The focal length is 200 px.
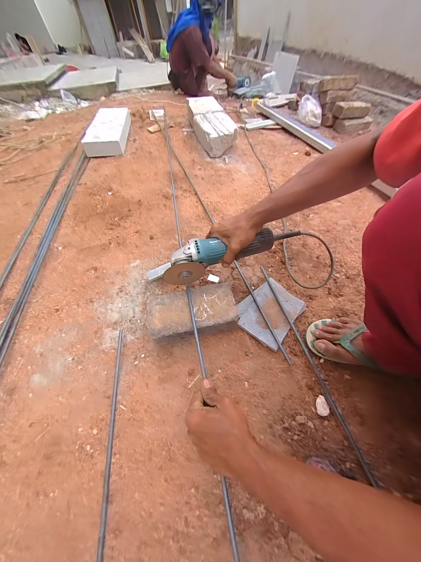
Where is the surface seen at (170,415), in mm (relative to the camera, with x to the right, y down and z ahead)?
(-82, 273, 406)

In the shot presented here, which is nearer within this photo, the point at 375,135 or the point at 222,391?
the point at 375,135

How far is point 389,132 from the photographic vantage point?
0.879 feet

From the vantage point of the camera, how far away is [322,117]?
4.111ft

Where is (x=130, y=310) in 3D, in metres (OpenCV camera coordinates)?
(-0.229, 0.083, 0.563)

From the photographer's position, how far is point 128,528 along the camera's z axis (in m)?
0.321

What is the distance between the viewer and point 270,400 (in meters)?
0.422

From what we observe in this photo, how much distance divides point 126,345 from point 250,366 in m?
0.318

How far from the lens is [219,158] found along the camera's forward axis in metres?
1.034

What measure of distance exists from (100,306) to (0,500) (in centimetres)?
38.4

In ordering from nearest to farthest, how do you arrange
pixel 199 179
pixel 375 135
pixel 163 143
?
pixel 375 135 < pixel 199 179 < pixel 163 143

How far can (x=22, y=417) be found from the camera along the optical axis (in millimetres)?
422

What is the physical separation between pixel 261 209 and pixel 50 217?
0.846m

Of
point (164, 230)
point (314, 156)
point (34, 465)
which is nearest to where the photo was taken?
point (34, 465)

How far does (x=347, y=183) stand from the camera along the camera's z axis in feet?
1.172

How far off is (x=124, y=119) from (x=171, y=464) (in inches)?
64.68

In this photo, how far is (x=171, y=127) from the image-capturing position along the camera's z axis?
4.301 ft

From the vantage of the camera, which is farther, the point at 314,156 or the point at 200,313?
the point at 314,156

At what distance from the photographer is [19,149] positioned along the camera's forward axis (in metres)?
1.239

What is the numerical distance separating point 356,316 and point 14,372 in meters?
0.856

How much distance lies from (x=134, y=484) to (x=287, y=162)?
4.336ft

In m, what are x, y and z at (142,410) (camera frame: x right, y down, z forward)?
(-0.140, 0.266, 0.412)

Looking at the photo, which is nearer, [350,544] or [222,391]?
[350,544]
